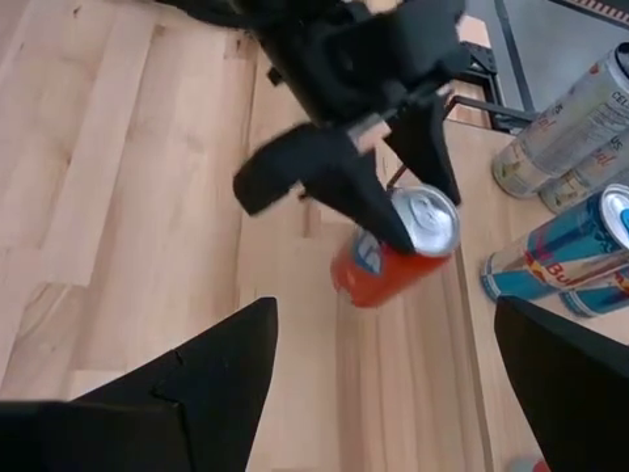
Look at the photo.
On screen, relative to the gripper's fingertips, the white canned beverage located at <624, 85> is higher.
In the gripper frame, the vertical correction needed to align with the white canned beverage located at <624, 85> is 0.052 m up.
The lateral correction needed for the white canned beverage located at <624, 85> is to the right.
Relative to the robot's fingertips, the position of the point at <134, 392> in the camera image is lower.
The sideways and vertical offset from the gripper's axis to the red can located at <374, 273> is 0.006 m right and 0.077 m down.
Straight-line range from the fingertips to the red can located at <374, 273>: 0.202 m.
